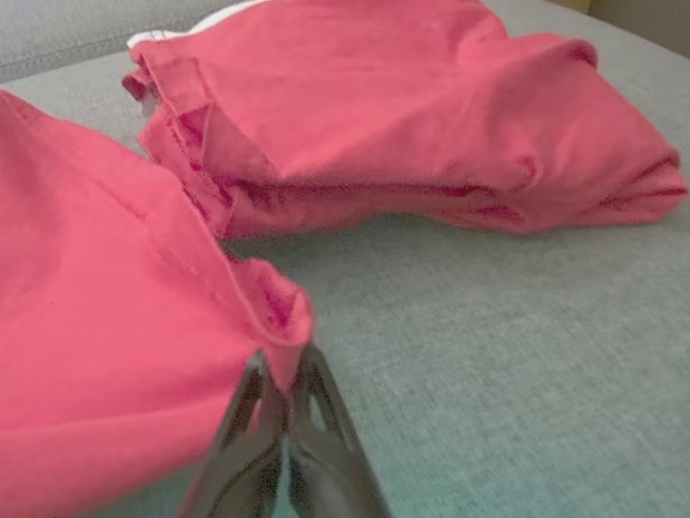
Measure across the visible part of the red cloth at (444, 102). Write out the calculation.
Actual size: about 15.4 cm
Edge pixels: (157, 107), (625, 100)
Size in the image = sqrt((625 - 157)^2 + (107 - 100)^2) = 468 px
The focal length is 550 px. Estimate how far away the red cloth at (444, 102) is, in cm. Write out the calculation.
Depth = focal length * actual size / size in the image = 550 * 15.4 / 468 = 18.1 cm
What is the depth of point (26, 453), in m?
0.108
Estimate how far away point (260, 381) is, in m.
0.105
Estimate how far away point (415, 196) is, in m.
0.164
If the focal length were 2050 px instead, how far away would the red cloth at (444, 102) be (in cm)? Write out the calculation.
Depth = focal length * actual size / size in the image = 2050 * 15.4 / 468 = 67.5 cm
